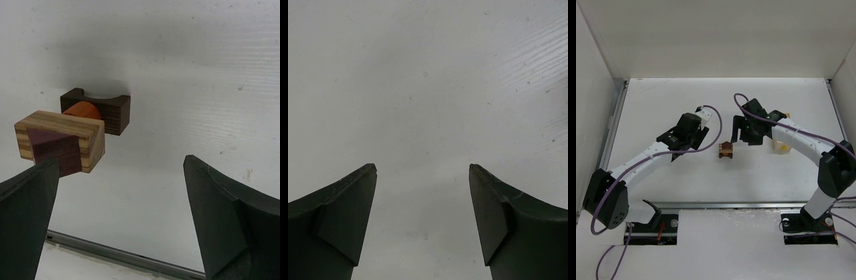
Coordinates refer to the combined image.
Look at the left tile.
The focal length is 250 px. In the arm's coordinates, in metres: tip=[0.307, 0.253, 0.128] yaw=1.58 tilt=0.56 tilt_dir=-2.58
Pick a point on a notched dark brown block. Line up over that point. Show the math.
Notched dark brown block: at (109, 109)
Going straight down, the gripper lands at: (157, 109)
Gap right in the image ≈ -0.036 m
Gap up in the image ≈ 0.006 m
Image right, in the arm's axes = (cos(yaw), sin(yaw)) = (cos(1.58), sin(1.58)) = (-0.009, 1.000)
Image up, in the arm's axes = (-sin(yaw), cos(yaw)) = (-1.000, -0.009)
Move = gap right · image right + gap up · image up = -0.036 · (-0.009, 1.000) + 0.006 · (-1.000, -0.009) = (-0.006, -0.036) m
Target = tip + move = (0.307, 0.253) + (-0.006, -0.036) = (0.301, 0.217) m
Distance to move = √((-0.006)² + (-0.036)²) = 0.036 m
Already lined up (within 0.02 m)? 0.036 ≥ 0.02, so no
